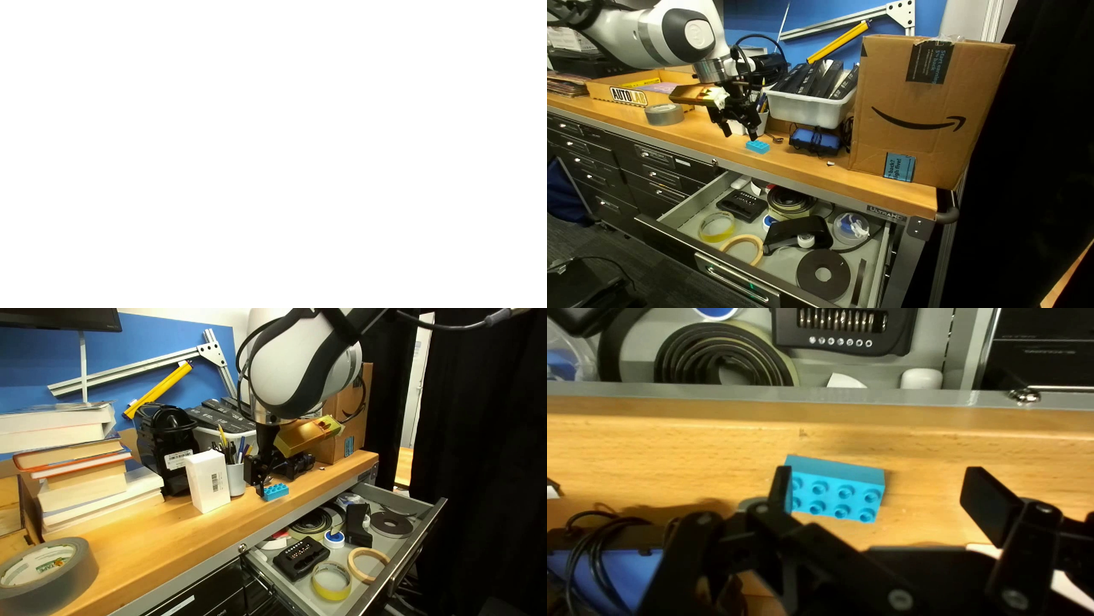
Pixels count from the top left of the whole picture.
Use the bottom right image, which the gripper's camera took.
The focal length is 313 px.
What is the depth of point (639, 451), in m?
0.221
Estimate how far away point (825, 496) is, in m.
0.199
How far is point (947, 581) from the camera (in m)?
0.083
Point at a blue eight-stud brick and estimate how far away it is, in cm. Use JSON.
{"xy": [837, 491], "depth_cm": 19.2}
